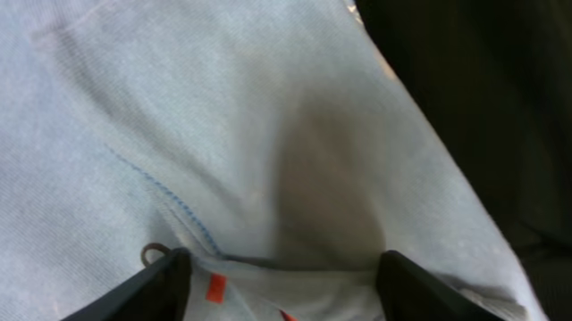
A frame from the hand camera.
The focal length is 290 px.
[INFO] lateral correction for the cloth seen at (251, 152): 0.01 meters to the left
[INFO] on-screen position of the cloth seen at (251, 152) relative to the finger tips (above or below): above
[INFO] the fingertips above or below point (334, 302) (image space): above
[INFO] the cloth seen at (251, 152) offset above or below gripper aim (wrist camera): 0.04 meters up
